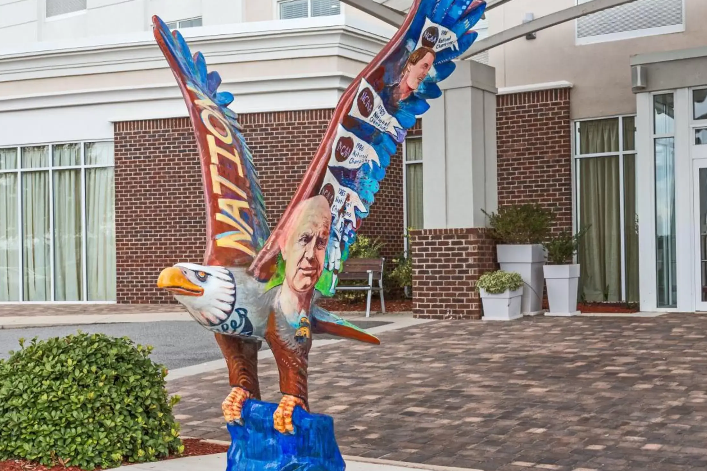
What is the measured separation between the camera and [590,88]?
17.0 m

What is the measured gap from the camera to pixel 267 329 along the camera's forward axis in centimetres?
397

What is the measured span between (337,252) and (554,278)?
10.6 meters

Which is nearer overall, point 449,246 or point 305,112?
point 449,246

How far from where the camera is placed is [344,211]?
422 centimetres

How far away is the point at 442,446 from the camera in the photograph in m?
6.43

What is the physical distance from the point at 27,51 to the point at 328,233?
57.9ft

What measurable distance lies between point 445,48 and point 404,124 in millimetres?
389

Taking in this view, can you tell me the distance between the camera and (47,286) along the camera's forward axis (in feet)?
67.8

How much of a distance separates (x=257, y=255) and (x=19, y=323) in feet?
40.5

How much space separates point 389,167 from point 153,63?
5258 millimetres

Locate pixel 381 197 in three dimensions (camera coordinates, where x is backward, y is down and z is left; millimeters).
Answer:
(-18480, -735, -550)

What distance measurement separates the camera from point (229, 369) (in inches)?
166

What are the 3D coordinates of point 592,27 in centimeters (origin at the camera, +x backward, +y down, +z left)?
(-1704, -375, -431)

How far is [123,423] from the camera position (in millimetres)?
5822

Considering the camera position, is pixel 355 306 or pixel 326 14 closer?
pixel 355 306

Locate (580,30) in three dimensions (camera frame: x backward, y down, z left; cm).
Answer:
(-1712, -372, -411)

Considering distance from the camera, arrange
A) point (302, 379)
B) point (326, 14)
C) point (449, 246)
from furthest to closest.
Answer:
point (326, 14) > point (449, 246) > point (302, 379)

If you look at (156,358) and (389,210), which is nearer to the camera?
(156,358)

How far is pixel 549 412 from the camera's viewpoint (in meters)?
7.42

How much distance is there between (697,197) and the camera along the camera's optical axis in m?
14.7

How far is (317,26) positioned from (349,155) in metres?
14.1

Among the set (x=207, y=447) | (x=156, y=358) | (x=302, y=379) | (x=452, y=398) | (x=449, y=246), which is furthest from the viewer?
(x=449, y=246)
